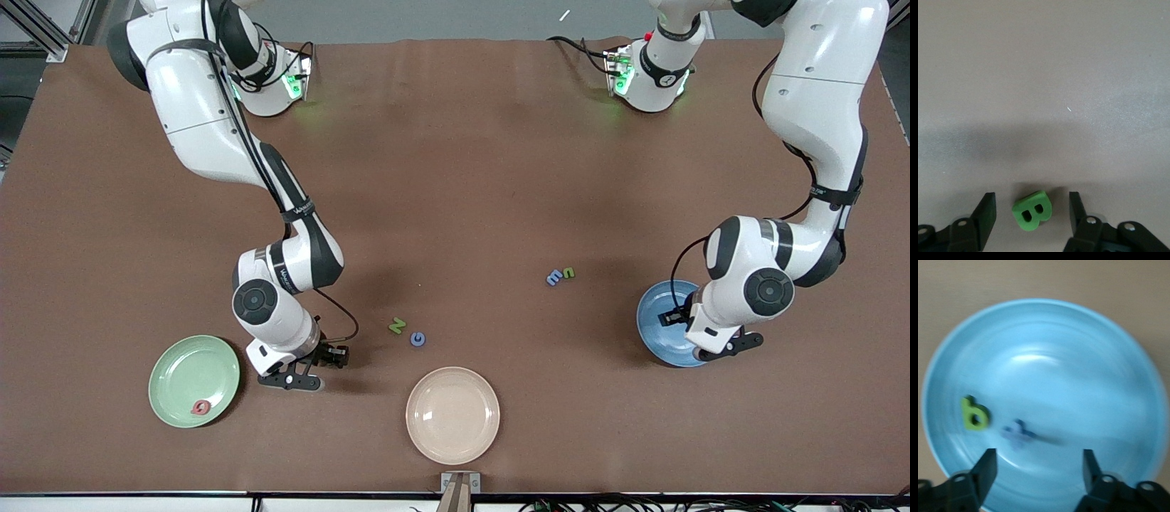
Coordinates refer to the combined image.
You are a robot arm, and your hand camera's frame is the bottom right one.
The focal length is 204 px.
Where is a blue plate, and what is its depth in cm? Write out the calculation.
Location: (1066, 365)
Edges: (921, 405), (1168, 405)
Span in pixels = 1168 - 921 = 247 px
Physical span ≈ 21.4 cm
Distance = focal length * physical span / span in pixels = 204 * 21.4 / 247 = 17.7 cm
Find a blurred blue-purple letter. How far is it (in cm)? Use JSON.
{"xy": [1020, 434], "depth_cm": 19.1}
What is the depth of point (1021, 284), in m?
0.17
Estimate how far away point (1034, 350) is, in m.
0.17
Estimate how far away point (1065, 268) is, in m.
0.16
